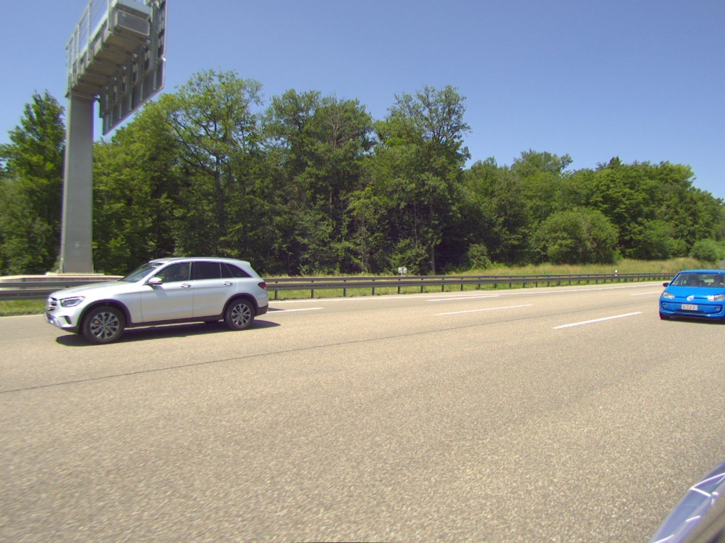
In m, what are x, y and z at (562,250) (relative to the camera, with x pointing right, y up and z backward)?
(32.10, 3.36, -74.00)

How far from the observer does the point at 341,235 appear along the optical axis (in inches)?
2448

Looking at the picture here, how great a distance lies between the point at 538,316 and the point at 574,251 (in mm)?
68626

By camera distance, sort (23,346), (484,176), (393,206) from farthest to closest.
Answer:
(484,176), (393,206), (23,346)

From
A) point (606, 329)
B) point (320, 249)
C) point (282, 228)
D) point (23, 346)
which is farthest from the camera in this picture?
point (320, 249)

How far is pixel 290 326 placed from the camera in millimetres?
10828

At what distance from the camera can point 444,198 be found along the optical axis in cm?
5638

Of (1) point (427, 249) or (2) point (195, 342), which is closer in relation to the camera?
(2) point (195, 342)

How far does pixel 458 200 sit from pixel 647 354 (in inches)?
2223

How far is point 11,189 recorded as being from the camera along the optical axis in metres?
43.3

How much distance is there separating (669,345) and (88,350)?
1072 cm

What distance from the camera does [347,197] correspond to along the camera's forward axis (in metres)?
63.1

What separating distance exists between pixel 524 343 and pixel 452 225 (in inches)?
2106

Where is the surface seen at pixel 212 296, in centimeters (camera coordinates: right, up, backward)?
(-333, -52, -983)

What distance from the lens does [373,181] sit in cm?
5780

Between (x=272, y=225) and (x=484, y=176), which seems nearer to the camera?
(x=272, y=225)

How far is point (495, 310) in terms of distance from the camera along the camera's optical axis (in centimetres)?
1524

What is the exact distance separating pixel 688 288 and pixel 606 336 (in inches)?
213

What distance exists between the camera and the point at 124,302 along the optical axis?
857 cm

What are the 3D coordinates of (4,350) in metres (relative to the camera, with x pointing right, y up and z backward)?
(-6.24, -1.33, -7.60)

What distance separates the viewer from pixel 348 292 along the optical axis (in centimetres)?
2405

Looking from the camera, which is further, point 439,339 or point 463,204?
point 463,204

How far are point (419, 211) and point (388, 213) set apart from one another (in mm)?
5112
